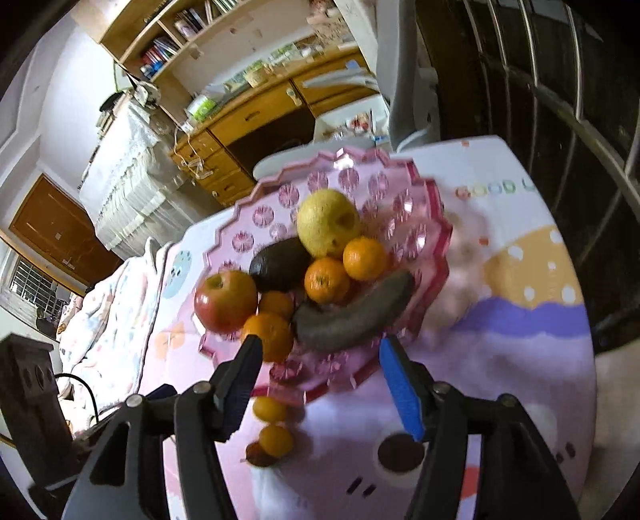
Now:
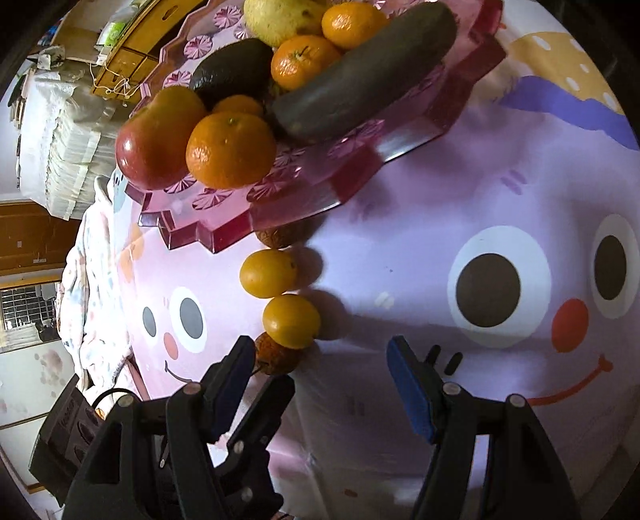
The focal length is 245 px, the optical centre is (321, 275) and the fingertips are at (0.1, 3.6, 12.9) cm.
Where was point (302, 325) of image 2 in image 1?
[282, 445]
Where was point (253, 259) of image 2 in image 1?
[264, 399]
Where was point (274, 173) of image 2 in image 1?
[289, 359]
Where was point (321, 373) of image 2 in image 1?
[285, 476]
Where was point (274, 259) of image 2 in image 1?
[276, 403]
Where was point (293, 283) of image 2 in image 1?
[283, 420]
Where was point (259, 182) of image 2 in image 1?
[279, 363]
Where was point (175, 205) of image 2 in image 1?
[224, 351]
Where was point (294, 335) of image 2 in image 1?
[275, 449]
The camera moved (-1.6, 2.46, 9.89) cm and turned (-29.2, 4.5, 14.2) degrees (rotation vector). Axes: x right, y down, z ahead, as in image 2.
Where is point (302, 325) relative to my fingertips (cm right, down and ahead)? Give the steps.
Match in image 1: (282, 445)
Lens distortion: too large to triangulate
Depth by eye ≈ 13.4 cm
Right of the camera = (x - centre x) × depth / focal length = (302 - 321) × 13.4 / 245 = -1.0 cm
Down from the camera = (y - centre y) × depth / focal length = (325 - 275) × 13.4 / 245 = 2.7 cm
From the fingertips = (right, down, depth) - fingertips = (-1.0, 2.7, 13.4) - (0.1, 3.6, 12.9) = (-1.1, -0.9, 0.5) cm
Is that point where the fingertips would close? maybe
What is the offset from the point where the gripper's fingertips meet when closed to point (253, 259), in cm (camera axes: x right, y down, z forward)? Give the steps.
Match in image 1: (264, 399)
Lens distortion: too large to triangulate
Depth by eye ≈ 14.1 cm
Right of the camera = (x - centre x) × depth / focal length = (253 - 321) × 14.1 / 245 = -3.9 cm
Down from the camera = (y - centre y) × depth / focal length = (259 - 275) × 14.1 / 245 = -0.9 cm
From the fingertips = (right, down, depth) - fingertips = (-3.9, -0.9, 14.1) - (0.1, 3.6, 12.9) = (-4.0, -4.5, 1.2) cm
Is that point where the fingertips would close? no
